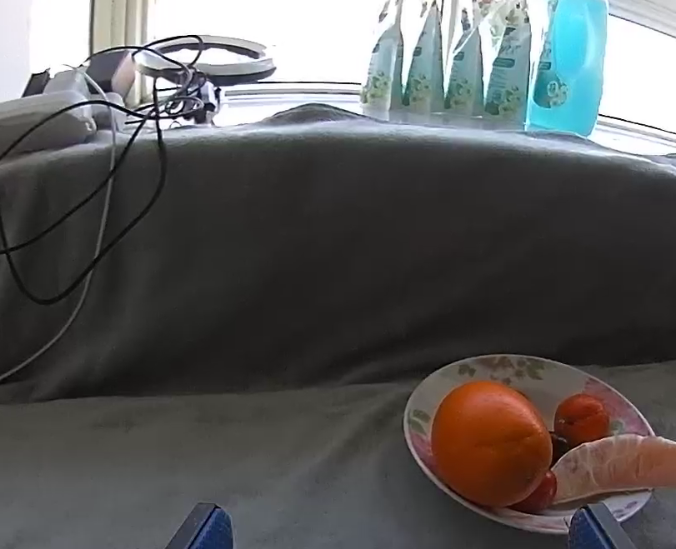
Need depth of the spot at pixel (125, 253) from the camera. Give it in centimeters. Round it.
I'd say 38 cm.
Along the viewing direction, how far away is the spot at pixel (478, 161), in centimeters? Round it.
Estimated at 38 cm.
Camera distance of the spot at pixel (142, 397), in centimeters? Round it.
38 cm or so.
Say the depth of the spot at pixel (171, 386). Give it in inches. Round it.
About 16 in from the camera.
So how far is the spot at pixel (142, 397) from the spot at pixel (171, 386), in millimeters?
I get 33 mm.
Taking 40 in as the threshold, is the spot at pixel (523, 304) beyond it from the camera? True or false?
false
